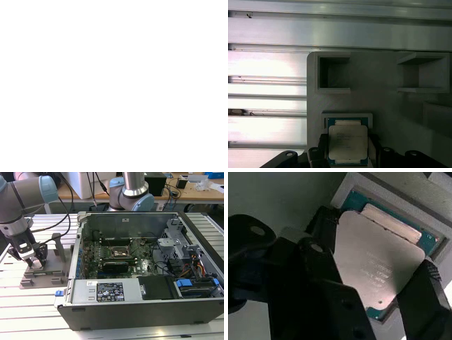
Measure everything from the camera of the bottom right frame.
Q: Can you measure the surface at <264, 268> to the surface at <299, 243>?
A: 0.6 inches
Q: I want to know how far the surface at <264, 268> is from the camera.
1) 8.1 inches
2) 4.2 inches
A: 2
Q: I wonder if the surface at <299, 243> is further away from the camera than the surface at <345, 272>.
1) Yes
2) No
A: 2
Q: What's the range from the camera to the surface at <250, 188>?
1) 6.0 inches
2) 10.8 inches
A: 1
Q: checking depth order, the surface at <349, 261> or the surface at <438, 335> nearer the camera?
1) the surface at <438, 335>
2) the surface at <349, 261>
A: 1
